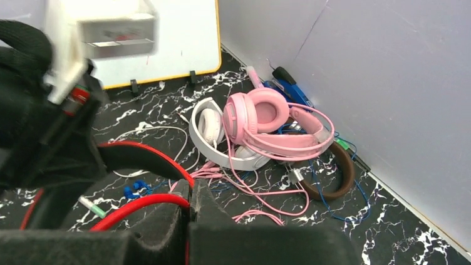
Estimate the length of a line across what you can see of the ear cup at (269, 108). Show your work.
Physical span ≈ 9.7 cm
Opposite edges: (264, 87), (275, 130)
Span in pixels = √((275 - 264)² + (130 - 87)²) = 44 px
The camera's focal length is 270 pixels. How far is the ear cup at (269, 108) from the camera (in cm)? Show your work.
Depth = focal length · physical span / span in pixels = 270 · 9.7 / 44 = 59.5 cm
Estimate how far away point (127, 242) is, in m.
0.039
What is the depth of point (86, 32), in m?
0.130
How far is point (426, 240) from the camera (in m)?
0.578
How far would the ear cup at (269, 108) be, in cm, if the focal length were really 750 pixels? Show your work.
Depth = focal length · physical span / span in pixels = 750 · 9.7 / 44 = 165.3 cm
